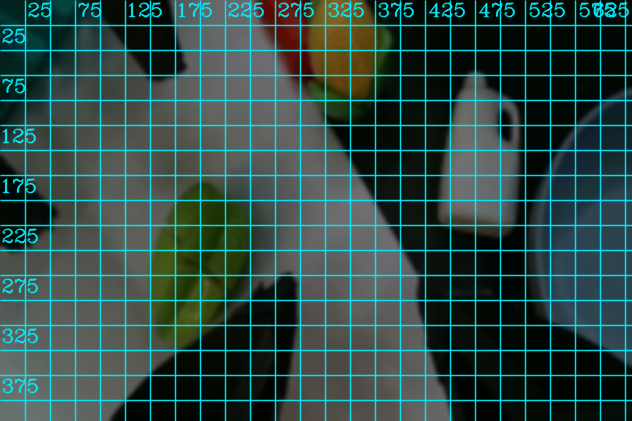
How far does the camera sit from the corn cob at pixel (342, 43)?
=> I'd estimate 21.6 cm.
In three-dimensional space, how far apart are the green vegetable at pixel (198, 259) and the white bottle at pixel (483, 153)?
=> About 15.9 cm, straight-line.
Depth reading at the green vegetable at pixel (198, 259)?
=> About 23.4 cm from the camera.
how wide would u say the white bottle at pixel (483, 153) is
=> Just about 3.9 cm.
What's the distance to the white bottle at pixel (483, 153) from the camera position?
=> That's 23.4 cm.
